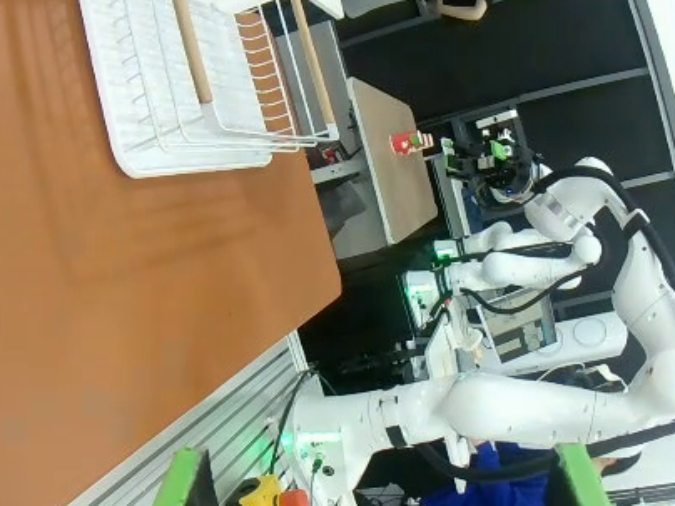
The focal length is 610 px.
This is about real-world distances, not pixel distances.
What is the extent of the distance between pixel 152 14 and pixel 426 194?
2.103 meters

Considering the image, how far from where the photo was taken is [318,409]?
41.23 inches

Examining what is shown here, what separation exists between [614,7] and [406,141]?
2.884 m

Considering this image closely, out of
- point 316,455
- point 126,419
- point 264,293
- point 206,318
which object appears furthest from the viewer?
point 316,455

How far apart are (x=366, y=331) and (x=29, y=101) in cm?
180.9

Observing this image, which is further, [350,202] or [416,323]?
[350,202]

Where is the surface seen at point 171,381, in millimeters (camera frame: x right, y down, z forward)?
(-181, 137, 629)

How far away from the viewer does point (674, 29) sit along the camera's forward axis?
12.489ft

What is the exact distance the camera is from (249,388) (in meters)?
0.954

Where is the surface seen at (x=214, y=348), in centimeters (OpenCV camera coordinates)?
(-15.2, 11.6, 73.2)

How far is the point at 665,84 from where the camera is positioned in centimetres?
398.9

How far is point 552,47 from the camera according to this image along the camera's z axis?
14.310ft

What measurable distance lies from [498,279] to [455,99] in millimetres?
3028

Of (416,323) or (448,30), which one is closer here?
(416,323)

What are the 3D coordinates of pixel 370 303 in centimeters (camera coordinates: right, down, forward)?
(11.7, 18.1, 218.8)

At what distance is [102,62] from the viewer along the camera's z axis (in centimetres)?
61.3

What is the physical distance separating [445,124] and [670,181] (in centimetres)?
188.8

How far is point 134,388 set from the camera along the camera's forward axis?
570 mm

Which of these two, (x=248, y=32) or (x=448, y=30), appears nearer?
(x=248, y=32)

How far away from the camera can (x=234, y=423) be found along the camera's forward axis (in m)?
0.887

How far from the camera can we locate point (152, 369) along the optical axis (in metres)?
0.604

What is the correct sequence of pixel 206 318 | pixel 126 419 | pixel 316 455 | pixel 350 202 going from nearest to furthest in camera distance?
pixel 126 419
pixel 206 318
pixel 316 455
pixel 350 202

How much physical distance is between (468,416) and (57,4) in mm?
804
